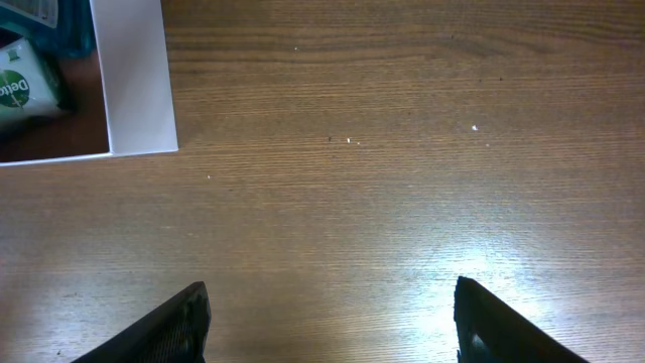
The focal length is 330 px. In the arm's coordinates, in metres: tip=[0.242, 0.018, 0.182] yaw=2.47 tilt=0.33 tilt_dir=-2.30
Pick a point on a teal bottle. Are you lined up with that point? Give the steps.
Teal bottle: pixel (52, 21)
Spot straight below the gripper: (316, 198)
Gap right in the image ≈ -0.185 m
Gap up in the image ≈ 0.133 m
Image right, in the arm's axes = (cos(yaw), sin(yaw)) = (cos(2.47), sin(2.47)) = (-0.783, 0.622)
Image up, in the arm's axes = (-sin(yaw), cos(yaw)) = (-0.622, -0.783)
Move = gap right × image right + gap up × image up = -0.185 × (-0.783, 0.622) + 0.133 × (-0.622, -0.783) = (0.062, -0.219) m
Target = tip + move = (0.242, 0.018) + (0.062, -0.219) = (0.304, -0.201) m
Distance to move = √(0.062² + (-0.219)²) = 0.228 m
Lined up (within 0.02 m)? 0.228 ≥ 0.02, so no
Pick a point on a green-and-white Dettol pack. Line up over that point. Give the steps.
Green-and-white Dettol pack: pixel (30, 81)
Spot straight below the gripper: (316, 198)
Gap right in the image ≈ -0.214 m
Gap up in the image ≈ 0.094 m
Image right, in the arm's axes = (cos(yaw), sin(yaw)) = (cos(2.47), sin(2.47)) = (-0.783, 0.622)
Image up, in the arm's axes = (-sin(yaw), cos(yaw)) = (-0.622, -0.783)
Move = gap right × image right + gap up × image up = -0.214 × (-0.783, 0.622) + 0.094 × (-0.622, -0.783) = (0.109, -0.207) m
Target = tip + move = (0.242, 0.018) + (0.109, -0.207) = (0.351, -0.189) m
Distance to move = √(0.109² + (-0.207)²) = 0.234 m
Lined up already (within 0.02 m)? 0.234 ≥ 0.02, so no
